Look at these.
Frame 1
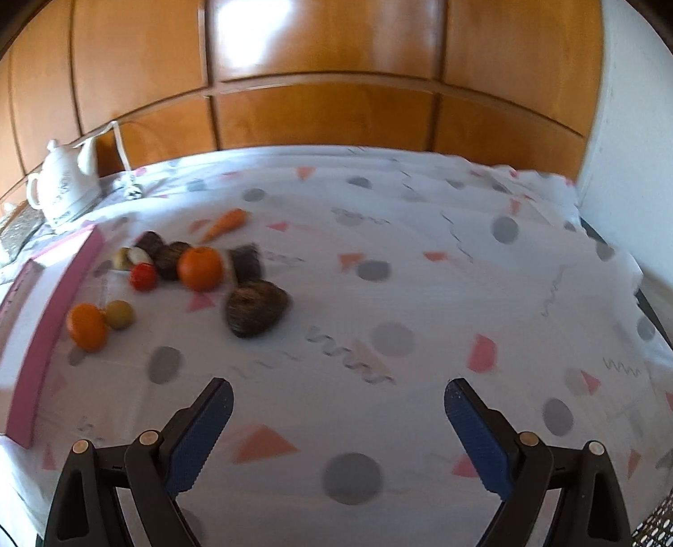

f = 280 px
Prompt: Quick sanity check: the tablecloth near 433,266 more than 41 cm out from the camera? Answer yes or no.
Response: No

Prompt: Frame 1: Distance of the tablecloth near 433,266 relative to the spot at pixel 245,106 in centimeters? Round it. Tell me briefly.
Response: I'd say 41 cm.

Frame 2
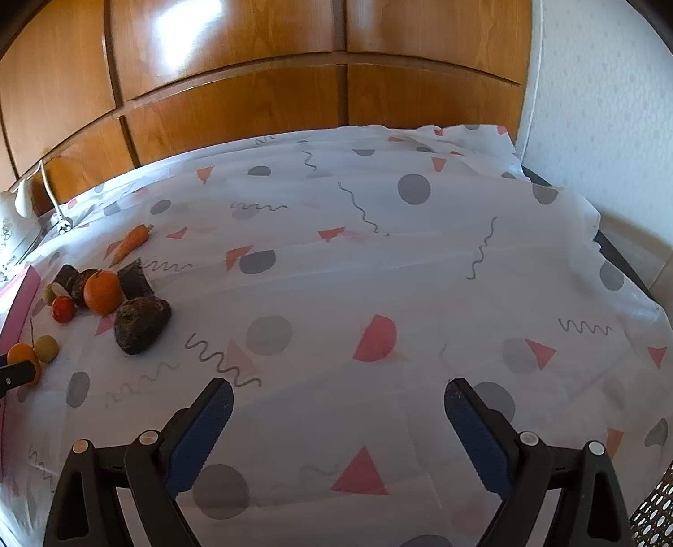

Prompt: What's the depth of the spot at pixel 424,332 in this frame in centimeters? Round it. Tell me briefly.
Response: That's 16 cm.

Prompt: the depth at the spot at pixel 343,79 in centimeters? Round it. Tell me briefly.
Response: Depth: 38 cm.

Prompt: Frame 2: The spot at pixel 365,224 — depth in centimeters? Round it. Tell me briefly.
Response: I'd say 25 cm.

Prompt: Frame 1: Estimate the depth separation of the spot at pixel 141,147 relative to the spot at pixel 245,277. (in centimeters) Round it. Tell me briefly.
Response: Roughly 21 cm.

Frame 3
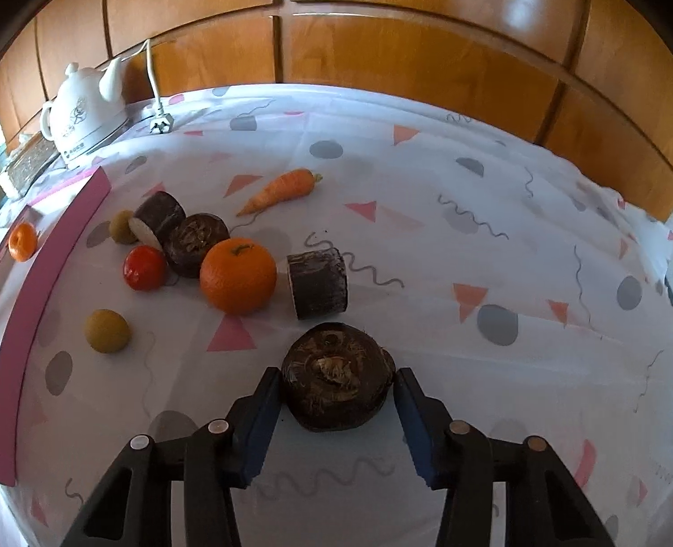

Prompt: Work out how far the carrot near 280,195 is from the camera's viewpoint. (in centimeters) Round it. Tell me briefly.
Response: About 19 cm.

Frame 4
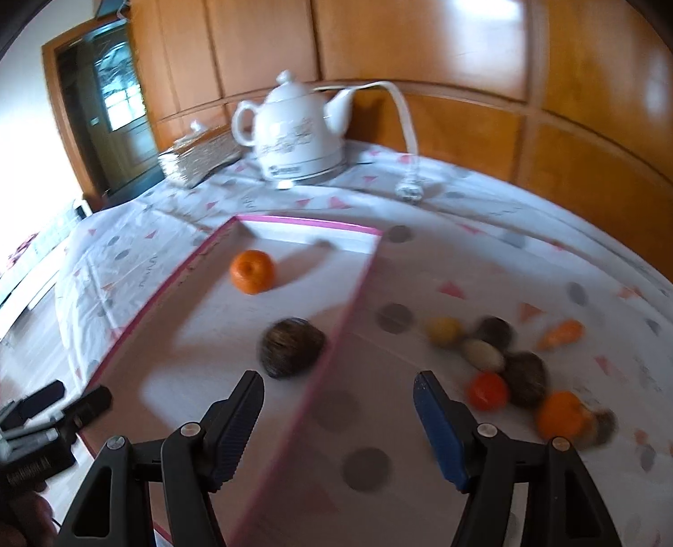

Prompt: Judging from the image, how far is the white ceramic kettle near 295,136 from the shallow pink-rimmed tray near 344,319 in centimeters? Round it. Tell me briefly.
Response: That's roughly 31 cm.

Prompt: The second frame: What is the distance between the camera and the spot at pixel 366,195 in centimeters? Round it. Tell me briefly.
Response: Close to 26 cm.

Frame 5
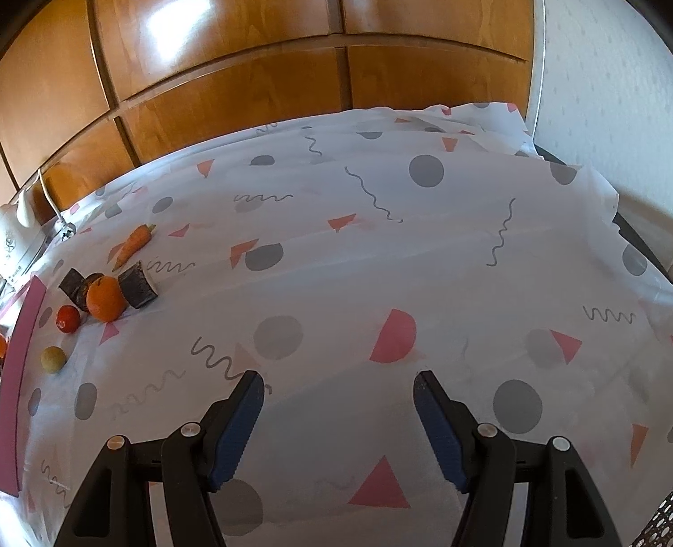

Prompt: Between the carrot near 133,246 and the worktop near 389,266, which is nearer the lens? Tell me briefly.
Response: The worktop.

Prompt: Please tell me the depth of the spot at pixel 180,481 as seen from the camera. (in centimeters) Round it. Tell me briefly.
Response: It's about 5 cm away.

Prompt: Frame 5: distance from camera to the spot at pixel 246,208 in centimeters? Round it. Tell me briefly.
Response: 26 cm.

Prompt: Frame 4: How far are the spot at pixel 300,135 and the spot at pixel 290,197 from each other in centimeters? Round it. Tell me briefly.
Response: About 10 cm apart.

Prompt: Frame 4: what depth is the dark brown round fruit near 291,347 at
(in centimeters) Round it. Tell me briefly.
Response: 18 cm, roughly.

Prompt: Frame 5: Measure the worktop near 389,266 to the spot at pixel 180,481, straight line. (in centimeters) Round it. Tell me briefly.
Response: ~17 cm

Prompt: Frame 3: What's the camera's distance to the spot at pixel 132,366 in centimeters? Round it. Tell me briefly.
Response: Looks like 11 cm.

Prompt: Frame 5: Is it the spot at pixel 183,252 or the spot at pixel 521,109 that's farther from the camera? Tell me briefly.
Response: That would be the spot at pixel 521,109.

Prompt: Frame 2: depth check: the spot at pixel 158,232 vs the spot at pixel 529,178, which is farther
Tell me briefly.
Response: The spot at pixel 529,178, it's more distant.

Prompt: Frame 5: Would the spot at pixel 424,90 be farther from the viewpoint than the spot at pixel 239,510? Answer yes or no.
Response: Yes

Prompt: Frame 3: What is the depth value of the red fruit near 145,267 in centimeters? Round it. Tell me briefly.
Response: It's about 13 cm away.

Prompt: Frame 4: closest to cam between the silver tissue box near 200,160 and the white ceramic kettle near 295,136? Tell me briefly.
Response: The white ceramic kettle, I think.

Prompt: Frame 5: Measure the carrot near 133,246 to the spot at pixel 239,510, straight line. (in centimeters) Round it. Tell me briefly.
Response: About 27 cm.

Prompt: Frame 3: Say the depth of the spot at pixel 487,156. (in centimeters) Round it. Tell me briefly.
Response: Estimated at 23 cm.

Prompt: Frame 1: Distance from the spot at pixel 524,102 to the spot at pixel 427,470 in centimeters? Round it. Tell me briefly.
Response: It's about 58 cm.

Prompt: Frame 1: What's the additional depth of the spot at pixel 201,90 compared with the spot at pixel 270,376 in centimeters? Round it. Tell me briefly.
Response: 21 cm, approximately.

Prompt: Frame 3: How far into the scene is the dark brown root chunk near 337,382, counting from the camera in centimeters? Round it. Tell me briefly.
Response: Close to 10 cm.

